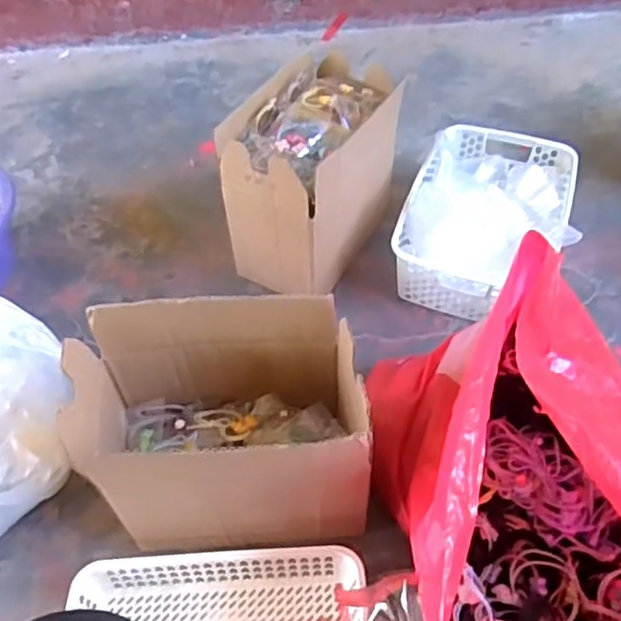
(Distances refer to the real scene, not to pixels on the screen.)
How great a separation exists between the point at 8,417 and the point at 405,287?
0.48 m

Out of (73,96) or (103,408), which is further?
(73,96)

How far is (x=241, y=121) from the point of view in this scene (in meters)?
0.77

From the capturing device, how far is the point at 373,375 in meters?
0.74

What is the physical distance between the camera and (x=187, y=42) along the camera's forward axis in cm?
135.1

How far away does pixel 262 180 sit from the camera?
2.391 feet

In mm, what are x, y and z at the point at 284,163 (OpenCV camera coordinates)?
(-28, -158, 697)

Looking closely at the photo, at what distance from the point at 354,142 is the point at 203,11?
76.9cm

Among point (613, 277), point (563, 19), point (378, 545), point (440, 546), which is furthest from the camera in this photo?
point (563, 19)

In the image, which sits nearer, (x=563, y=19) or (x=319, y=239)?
(x=319, y=239)

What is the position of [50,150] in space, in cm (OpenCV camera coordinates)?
(-44.0, -27.0, 109.3)

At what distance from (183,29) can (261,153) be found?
0.77m

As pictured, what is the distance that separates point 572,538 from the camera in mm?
550

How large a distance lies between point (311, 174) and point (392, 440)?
29.7cm

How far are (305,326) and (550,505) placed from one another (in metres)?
0.27

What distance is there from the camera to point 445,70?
1.25 metres

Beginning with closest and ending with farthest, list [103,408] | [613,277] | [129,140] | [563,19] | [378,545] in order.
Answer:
1. [103,408]
2. [378,545]
3. [613,277]
4. [129,140]
5. [563,19]

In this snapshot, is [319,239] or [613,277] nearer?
[319,239]

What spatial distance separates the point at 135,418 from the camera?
67.6 cm

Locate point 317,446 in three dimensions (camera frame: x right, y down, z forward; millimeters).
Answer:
(5, 102, 481)

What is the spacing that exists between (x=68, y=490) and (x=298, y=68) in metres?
0.58

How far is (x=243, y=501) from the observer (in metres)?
0.57

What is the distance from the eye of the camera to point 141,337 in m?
0.60
